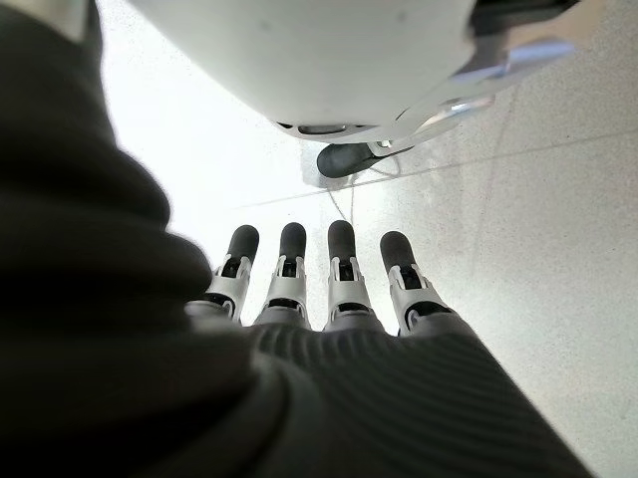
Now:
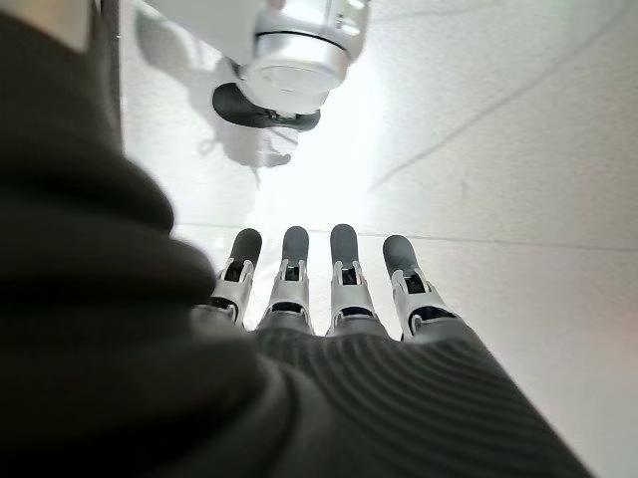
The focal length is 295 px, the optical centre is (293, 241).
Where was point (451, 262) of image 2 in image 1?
[389, 210]
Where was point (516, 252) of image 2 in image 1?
[458, 179]
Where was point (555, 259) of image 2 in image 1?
[509, 174]
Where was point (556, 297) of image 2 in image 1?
[527, 217]
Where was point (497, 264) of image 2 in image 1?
[441, 198]
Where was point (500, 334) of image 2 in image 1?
[474, 275]
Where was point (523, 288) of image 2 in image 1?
[481, 217]
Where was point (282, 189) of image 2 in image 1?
[210, 186]
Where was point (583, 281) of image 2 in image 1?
[556, 189]
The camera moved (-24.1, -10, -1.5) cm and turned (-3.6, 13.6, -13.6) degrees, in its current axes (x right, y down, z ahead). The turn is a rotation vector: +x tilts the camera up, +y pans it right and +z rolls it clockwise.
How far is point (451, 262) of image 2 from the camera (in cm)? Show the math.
In image 1: (389, 210)
Lens distortion: small
Without the rotation = (389, 210) rotated by (3.6, -13.6, 13.6) degrees = (323, 208)
Parallax in x = 323 - 451 = -128 px
Pixels from centre = 323 - 293 = 30 px
Depth = (focal length * move right - pixels from centre * move ahead) / parallax = (295 * (-24.1) - 30 * (-1.5)) / (-128) = (-7109.5 - (-45)) / (-128) = -7064.5 / (-128) = 55.2 cm
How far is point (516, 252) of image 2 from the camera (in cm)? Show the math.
In image 1: (458, 179)
Lens distortion: small
Without the rotation = (458, 179) rotated by (3.6, -13.6, 13.6) degrees = (388, 196)
Parallax in x = 388 - 516 = -128 px
Pixels from centre = 388 - 293 = 95 px
Depth = (focal length * move right - pixels from centre * move ahead) / parallax = (295 * (-24.1) - 95 * (-1.5)) / (-128) = (-7109.5 - (-142.5)) / (-128) = -6967 / (-128) = 54.4 cm
